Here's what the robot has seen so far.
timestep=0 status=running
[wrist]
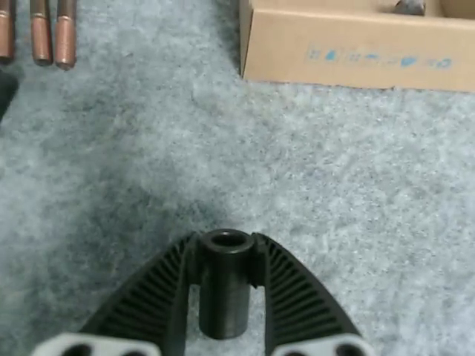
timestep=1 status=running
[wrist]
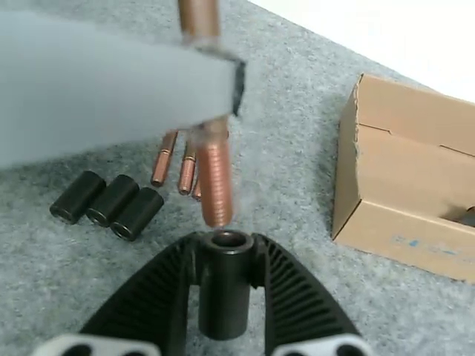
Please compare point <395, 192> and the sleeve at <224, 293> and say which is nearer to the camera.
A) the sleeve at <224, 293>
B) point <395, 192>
A) the sleeve at <224, 293>
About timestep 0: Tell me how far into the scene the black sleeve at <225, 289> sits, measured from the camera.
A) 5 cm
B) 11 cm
B) 11 cm
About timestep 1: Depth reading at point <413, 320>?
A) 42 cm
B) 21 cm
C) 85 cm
B) 21 cm
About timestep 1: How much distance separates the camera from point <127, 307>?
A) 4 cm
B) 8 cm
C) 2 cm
B) 8 cm
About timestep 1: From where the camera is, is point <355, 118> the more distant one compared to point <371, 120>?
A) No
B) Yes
A) No
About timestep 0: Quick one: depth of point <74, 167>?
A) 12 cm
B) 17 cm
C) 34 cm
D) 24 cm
B) 17 cm
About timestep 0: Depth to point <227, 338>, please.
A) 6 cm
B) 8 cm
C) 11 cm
C) 11 cm
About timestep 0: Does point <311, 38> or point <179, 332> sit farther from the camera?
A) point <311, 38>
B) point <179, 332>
A) point <311, 38>
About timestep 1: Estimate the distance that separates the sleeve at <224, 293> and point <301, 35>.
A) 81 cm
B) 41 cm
B) 41 cm
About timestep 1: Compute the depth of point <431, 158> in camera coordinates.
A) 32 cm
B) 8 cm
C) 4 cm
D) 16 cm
A) 32 cm
